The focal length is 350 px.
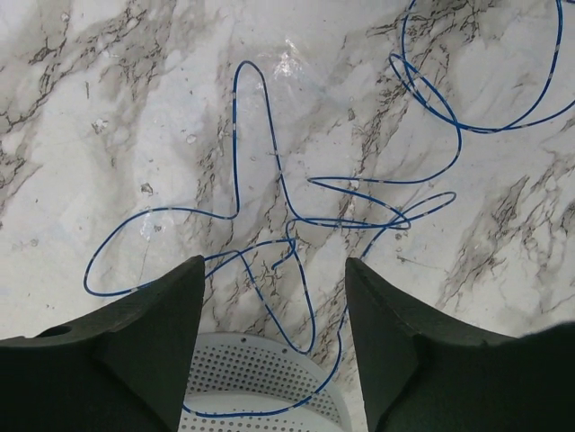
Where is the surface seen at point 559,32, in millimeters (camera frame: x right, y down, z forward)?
(185, -129, 241)

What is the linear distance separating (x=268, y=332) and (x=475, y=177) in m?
0.184

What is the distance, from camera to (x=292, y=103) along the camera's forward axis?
0.730 feet

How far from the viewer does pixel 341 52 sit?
222 millimetres

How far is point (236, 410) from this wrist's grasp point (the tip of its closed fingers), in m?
0.086

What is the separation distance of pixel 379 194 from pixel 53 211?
0.208 meters

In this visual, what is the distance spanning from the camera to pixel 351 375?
26.2 centimetres

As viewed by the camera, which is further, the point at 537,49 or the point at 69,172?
the point at 537,49

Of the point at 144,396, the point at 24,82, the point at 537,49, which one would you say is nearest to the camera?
the point at 144,396

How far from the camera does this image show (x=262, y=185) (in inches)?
9.00

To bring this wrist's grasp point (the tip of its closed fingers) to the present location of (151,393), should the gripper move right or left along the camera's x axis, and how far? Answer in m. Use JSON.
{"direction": "left", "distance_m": 0.030}

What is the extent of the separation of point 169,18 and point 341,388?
27.3 cm

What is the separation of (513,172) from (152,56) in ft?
0.839

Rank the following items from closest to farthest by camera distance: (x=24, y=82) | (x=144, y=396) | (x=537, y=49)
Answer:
(x=144, y=396) → (x=24, y=82) → (x=537, y=49)

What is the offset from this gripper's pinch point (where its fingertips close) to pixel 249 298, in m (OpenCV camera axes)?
(-0.021, 0.034, 0.091)

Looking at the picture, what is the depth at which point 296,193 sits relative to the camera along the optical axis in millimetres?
232

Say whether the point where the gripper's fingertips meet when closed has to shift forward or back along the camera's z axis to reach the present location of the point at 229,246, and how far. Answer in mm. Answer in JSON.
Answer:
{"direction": "forward", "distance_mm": 83}

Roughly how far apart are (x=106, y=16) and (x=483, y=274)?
11.94 inches

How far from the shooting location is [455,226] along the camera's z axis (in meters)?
0.254

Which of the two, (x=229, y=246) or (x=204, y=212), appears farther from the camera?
(x=229, y=246)

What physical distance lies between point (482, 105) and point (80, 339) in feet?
0.873

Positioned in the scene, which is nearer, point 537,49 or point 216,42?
point 216,42

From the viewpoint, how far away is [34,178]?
207 mm

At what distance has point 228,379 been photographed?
0.247 m

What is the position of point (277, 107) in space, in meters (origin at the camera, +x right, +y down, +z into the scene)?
(-0.008, -0.071, 0.222)

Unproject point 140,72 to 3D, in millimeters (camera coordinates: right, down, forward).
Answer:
(-89, -87, 206)

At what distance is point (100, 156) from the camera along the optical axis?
211 mm
